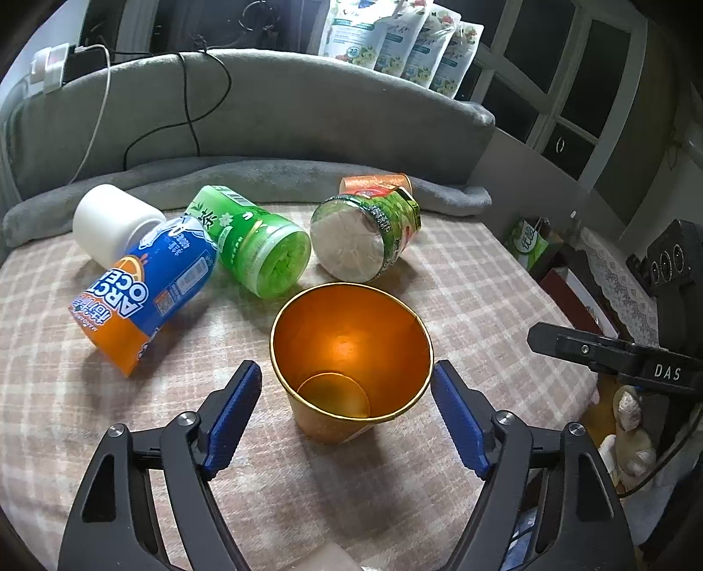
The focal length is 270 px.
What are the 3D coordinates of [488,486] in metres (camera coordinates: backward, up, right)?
(-0.049, -0.050, 0.036)

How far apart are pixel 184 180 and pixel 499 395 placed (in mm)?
406

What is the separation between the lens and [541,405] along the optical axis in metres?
0.210

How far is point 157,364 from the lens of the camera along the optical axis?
0.509 feet

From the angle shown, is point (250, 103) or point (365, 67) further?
point (365, 67)

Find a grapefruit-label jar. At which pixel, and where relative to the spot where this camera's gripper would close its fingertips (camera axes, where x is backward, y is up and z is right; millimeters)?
(364, 237), offset (-85, 79, 14)

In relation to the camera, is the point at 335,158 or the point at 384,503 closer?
the point at 384,503

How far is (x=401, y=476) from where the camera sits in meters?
0.147

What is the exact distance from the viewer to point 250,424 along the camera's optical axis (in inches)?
5.88

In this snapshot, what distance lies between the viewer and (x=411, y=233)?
0.262 meters

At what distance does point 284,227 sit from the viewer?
0.192m

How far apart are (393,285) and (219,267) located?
17.4 cm

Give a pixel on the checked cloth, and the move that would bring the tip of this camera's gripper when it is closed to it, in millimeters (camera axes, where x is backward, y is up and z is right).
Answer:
(461, 286), offset (-178, 42, 139)

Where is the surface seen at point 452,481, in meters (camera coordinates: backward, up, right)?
(-0.148, -0.135, 0.075)

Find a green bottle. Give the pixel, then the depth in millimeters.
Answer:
(255, 246), 182 millimeters

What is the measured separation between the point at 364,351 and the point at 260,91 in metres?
0.311

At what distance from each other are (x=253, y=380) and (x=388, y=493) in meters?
0.117

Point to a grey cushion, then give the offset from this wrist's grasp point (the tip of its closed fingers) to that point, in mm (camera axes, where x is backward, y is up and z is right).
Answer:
[246,114], offset (-133, 253, -123)

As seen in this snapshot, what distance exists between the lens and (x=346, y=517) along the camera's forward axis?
0.397 ft

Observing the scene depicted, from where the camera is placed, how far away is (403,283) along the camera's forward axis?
0.283 metres

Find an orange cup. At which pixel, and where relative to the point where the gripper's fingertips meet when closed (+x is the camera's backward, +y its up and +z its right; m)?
(351, 360), offset (-0.040, -0.009, 0.003)

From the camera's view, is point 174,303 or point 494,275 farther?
point 494,275
